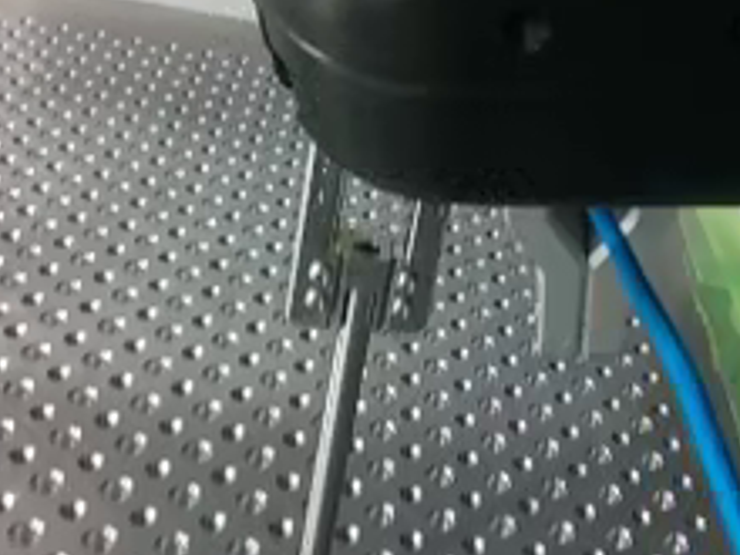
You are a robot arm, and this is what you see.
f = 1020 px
how far between the spot at column 506, row 344 and the spot at column 126, row 442
1: 153 mm
2: 70 mm
1
what depth is the spot at column 314, row 432 at
1: 356 mm
2: 730 mm
3: 1495 mm
4: 3064 mm
1
What is the Euclidean distance between the spot at column 327, row 536 and the spot at column 257, row 338?
1: 134 mm
2: 901 mm
3: 252 mm
4: 477 mm
1
